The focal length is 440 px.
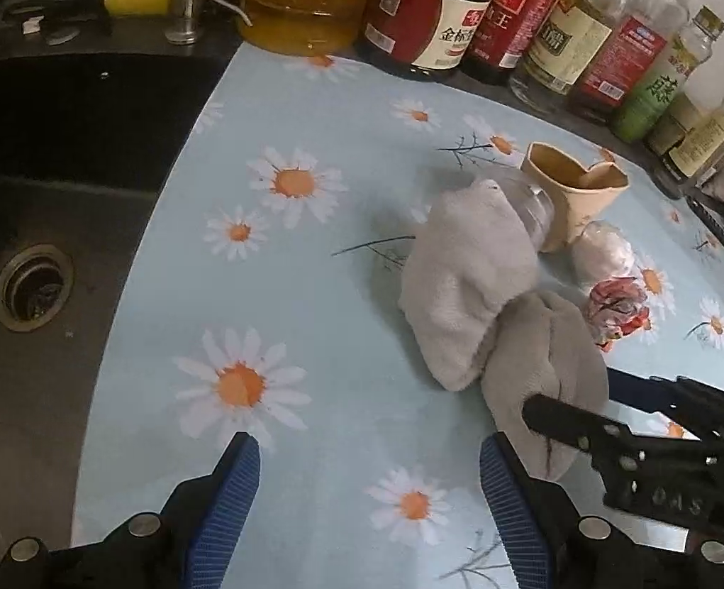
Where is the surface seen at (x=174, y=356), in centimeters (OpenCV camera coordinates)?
(-9.4, 3.0, 20.4)

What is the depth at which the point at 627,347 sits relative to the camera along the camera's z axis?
28.3 cm

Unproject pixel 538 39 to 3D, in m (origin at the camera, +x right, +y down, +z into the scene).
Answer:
(0.167, -0.251, 0.348)

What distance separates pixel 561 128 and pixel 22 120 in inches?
23.01

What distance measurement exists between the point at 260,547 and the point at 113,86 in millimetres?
405

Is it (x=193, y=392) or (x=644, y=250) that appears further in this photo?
(x=644, y=250)

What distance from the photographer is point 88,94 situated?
13.40 inches

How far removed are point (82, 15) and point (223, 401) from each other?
433mm

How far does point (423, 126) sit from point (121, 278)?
13.31 inches

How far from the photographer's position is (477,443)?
221mm

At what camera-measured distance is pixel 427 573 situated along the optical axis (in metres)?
0.18

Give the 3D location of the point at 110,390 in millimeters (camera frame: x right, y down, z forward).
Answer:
(-124, 45, 187)

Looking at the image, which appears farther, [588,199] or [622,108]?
[622,108]

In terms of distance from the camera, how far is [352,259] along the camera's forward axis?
257mm

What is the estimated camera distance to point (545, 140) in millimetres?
378

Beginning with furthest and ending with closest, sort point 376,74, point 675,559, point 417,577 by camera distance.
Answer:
point 376,74 → point 417,577 → point 675,559

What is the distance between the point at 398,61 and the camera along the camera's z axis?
0.35 meters

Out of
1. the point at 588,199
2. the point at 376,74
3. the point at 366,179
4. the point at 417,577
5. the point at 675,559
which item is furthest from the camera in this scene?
the point at 376,74

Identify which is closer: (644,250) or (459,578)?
(459,578)

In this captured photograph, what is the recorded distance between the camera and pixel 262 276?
0.780 ft

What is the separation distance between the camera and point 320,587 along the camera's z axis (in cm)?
16.9

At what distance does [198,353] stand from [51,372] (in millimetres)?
284

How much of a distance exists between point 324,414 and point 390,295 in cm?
8.0
